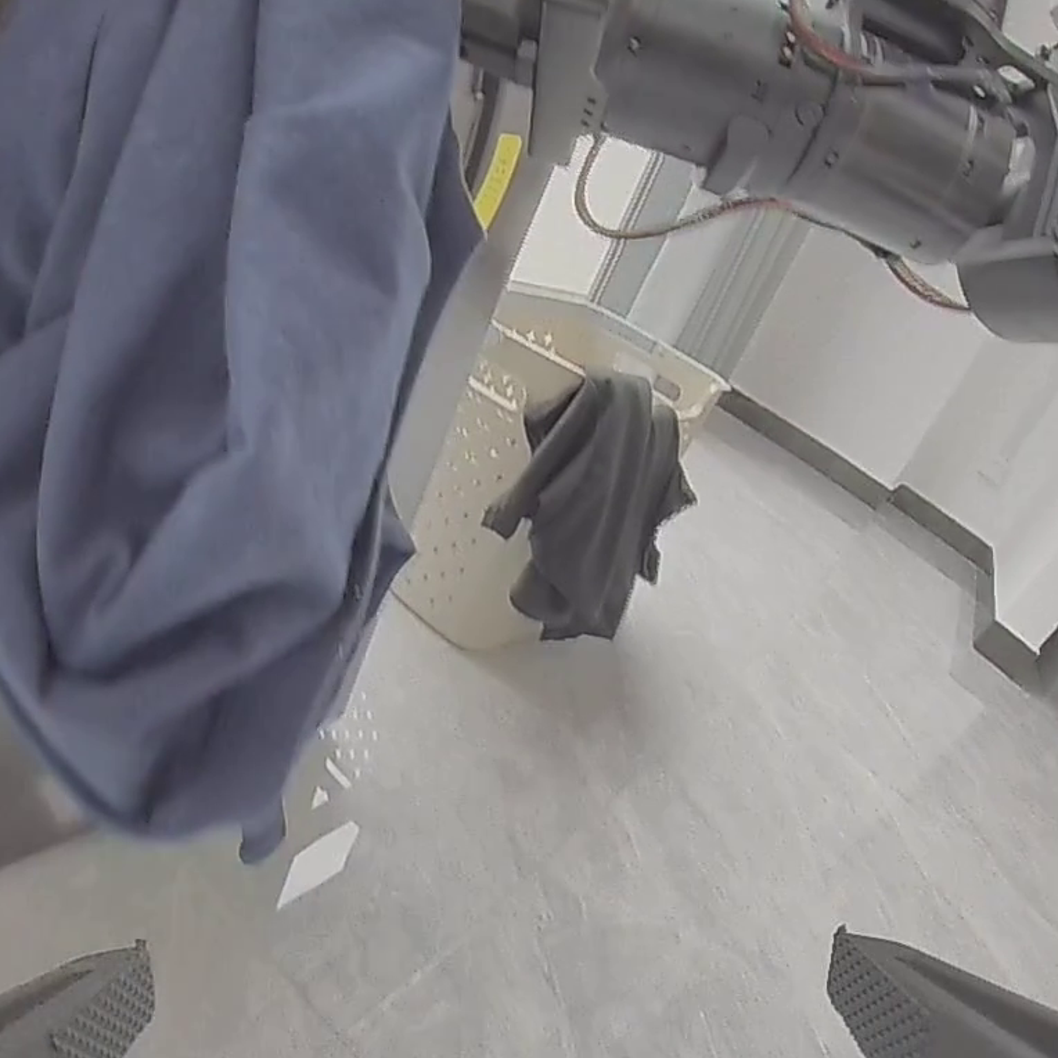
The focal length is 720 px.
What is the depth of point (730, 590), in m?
1.253
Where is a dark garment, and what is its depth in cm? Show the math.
Pixel: (587, 501)
Edges: (540, 634), (639, 376)
Size in pixels = sqrt((639 - 540)^2 + (634 - 376)^2) = 276 px
Real size: about 26.3 cm
Depth = focal length * real size / size in pixels = 720 * 26.3 / 276 = 68.6 cm
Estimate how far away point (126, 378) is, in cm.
14.3
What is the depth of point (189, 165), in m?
0.134
